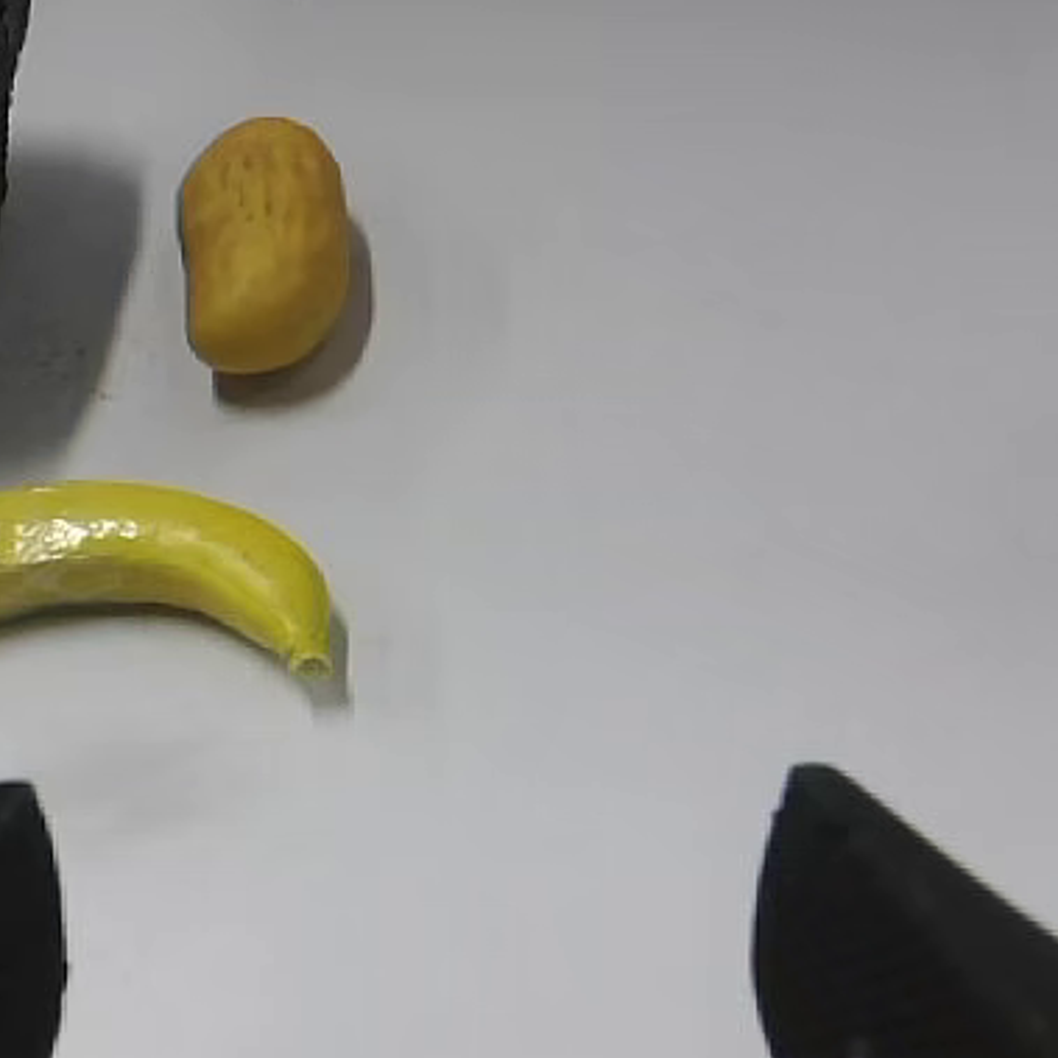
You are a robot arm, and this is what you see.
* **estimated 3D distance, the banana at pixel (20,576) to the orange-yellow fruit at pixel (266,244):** 15 cm
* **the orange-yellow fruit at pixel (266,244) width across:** 6 cm
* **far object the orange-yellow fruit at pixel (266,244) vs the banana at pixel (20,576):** the orange-yellow fruit
